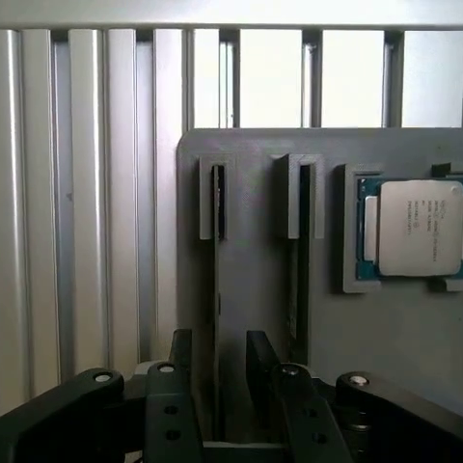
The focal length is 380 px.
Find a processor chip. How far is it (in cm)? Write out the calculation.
Location: (421, 211)
Endpoints: (419, 276), (422, 180)
Size in pixels = √((422 - 419)² + (276 - 180)²) = 96 px
True size ≈ 4.2 cm
Depth = focal length × true size / size in pixels = 380 × 4.2 / 96 = 16.6 cm
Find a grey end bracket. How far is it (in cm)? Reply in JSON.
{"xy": [354, 171], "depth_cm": 16.6}
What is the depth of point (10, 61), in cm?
17.9
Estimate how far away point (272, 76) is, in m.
0.181
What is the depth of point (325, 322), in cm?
18.1
